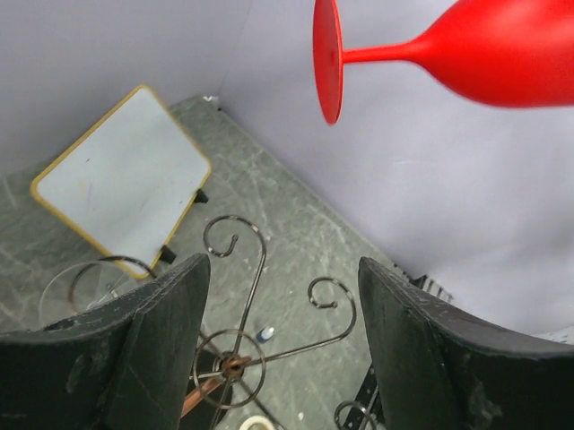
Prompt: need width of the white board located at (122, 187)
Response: 209mm

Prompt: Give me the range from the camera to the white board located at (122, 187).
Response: 558mm

